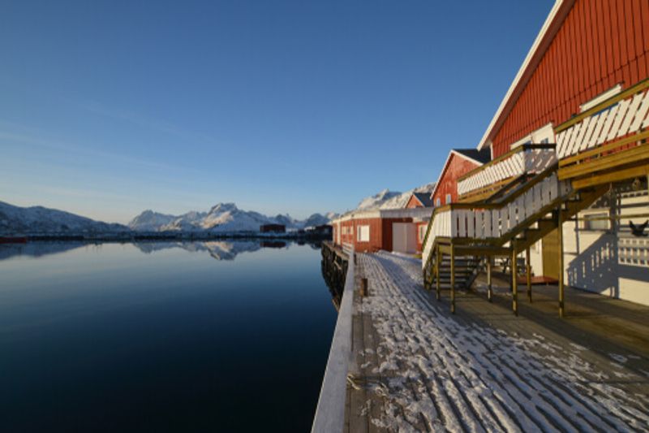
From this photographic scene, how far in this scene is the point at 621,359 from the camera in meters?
4.88

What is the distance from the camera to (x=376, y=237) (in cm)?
2592

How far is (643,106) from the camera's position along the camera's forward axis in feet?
17.4

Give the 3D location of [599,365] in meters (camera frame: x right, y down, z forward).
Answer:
(4.42, 2.40, 4.67)

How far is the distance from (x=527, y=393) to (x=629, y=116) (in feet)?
18.1

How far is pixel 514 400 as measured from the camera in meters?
3.77

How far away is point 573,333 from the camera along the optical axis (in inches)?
240

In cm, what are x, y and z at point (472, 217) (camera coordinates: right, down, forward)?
(401, 2, 785)

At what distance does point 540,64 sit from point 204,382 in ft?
56.4

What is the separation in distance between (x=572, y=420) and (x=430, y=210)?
2081cm

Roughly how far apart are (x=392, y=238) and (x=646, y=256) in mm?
17650

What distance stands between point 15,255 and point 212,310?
204 feet

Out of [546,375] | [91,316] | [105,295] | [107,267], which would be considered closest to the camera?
[546,375]

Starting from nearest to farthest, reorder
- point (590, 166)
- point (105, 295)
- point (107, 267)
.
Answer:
point (590, 166) < point (105, 295) < point (107, 267)

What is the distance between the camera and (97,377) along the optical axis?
10.1m

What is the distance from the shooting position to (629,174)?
5.77m

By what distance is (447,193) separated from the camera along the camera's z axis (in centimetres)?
2317

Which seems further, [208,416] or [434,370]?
[208,416]

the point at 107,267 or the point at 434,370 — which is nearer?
the point at 434,370

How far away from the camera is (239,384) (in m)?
9.46

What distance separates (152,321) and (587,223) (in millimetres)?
20402

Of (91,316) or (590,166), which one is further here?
(91,316)

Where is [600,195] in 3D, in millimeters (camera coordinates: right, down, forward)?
(6998, -534, 7348)
